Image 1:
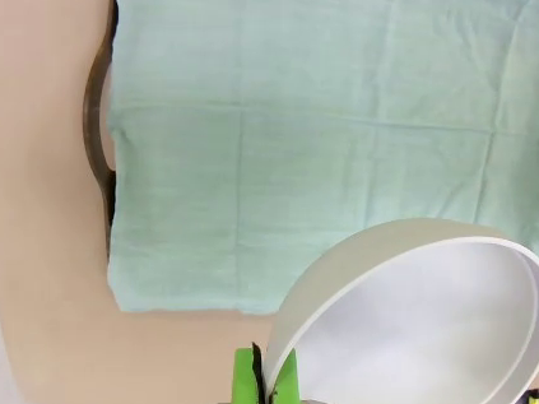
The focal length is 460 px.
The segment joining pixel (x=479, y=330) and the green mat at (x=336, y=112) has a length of 0.228 m.
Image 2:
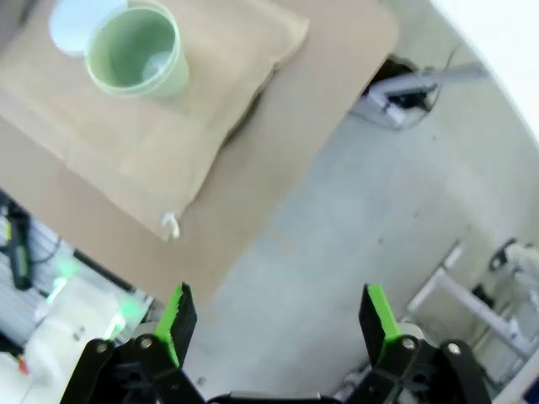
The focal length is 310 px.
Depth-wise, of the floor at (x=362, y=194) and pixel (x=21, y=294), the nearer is pixel (x=21, y=294).
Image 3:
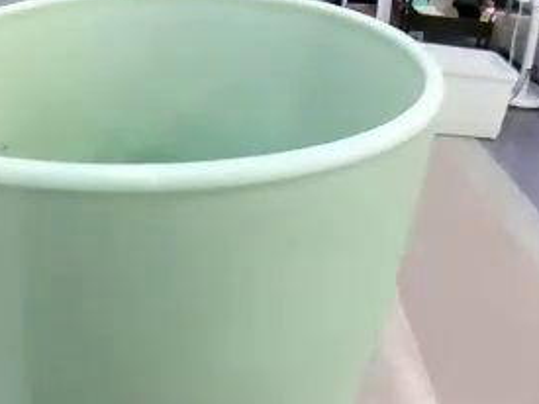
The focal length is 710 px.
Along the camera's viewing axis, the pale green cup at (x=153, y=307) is 0.067 m out.
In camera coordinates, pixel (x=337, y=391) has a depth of 0.090 m.
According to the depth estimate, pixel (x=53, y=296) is 0.066 m from the camera.
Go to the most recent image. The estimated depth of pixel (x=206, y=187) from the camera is 0.061 m.
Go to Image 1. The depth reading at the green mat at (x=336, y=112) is 0.358 m.
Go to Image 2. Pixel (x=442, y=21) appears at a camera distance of 1.217 m.
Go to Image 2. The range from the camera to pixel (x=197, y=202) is 0.417 m.
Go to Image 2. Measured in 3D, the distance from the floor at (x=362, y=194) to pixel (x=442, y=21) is 1.045 m.
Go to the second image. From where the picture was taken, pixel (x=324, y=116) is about 0.411 m away.
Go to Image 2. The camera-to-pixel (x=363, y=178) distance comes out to 1.355 m.
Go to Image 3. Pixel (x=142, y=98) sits 0.120 m from the camera.
